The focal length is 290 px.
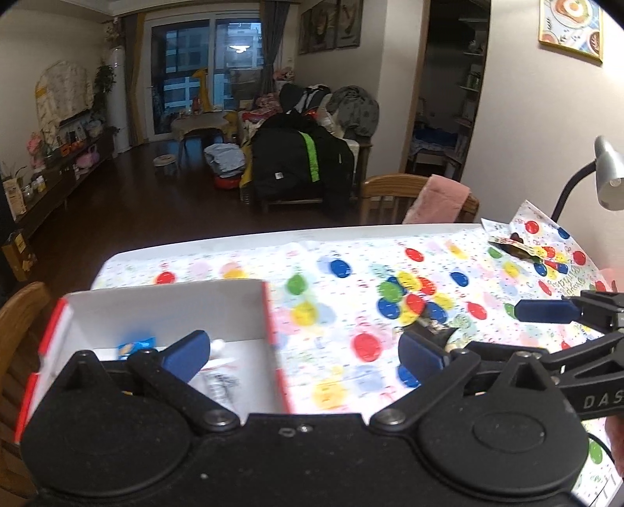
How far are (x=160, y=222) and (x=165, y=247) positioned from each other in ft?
5.538

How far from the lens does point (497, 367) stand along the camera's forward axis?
0.247 ft

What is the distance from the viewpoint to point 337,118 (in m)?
1.913

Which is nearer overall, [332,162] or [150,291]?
[150,291]

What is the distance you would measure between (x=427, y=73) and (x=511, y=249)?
12.913 feet

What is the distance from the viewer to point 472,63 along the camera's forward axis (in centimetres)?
222.5

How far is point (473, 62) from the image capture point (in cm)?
222.6

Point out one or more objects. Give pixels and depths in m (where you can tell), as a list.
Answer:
- desk lamp [608,176]
- dotted tablecloth [351,273]: 0.519 m
- blue packet [137,345]
- small dark wrapped snack [433,328]: 0.388 m

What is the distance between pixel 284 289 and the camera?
0.474 metres

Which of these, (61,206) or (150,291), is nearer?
(150,291)

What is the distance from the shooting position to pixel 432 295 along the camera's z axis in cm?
48.7

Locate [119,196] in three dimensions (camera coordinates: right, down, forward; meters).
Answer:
(-1.803, -0.666, 2.334)

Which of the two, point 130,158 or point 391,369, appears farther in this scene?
point 130,158

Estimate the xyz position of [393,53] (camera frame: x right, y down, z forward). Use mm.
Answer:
(621, -1513, 1597)

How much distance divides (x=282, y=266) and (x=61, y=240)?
7.529 ft

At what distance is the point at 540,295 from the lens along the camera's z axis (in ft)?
1.562

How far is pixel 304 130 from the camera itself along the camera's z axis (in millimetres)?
1833

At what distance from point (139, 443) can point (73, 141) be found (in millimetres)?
3883
